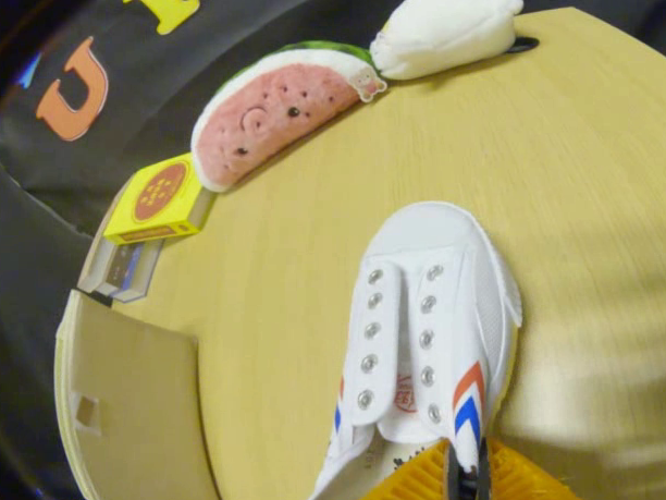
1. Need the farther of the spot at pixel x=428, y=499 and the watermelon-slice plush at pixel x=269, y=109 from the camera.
The watermelon-slice plush at pixel x=269, y=109
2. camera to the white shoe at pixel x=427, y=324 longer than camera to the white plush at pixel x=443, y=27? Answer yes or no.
No
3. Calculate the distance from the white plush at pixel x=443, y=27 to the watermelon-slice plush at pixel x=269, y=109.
22.9 centimeters
